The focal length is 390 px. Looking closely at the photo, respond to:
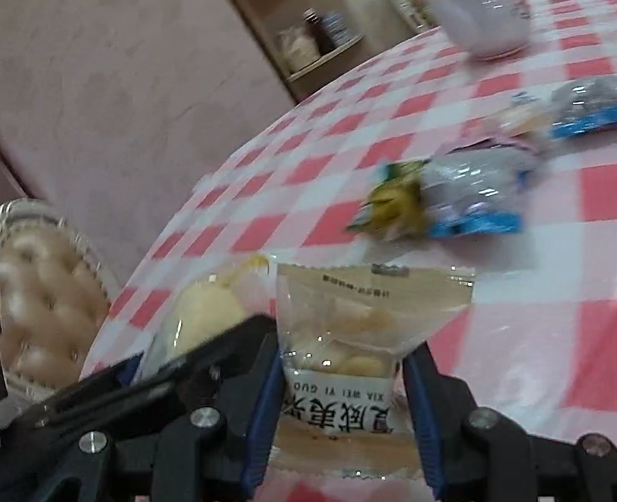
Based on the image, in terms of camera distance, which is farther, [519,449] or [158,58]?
[158,58]

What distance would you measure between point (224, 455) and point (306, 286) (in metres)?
0.05

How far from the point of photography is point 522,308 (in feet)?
0.52

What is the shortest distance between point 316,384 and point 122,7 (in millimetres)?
1206

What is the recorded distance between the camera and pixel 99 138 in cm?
108.8

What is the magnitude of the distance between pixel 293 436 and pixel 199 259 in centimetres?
34.8

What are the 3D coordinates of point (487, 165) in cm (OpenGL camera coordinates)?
(10.3, 5.0, -20.2)

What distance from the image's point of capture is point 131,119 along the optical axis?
106.1cm

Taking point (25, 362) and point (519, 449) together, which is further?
point (25, 362)

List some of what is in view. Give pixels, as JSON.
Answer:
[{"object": "bun", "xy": [209, 313]}]

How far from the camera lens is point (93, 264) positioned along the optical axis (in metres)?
0.92

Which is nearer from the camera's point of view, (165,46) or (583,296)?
(583,296)

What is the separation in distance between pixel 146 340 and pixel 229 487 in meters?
0.33

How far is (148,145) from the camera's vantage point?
3.640ft

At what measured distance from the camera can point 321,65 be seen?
43.27 inches

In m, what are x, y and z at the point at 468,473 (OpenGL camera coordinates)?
(0.031, -0.045, -0.063)

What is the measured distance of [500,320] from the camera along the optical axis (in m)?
0.16

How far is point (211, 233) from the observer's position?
18.51 inches
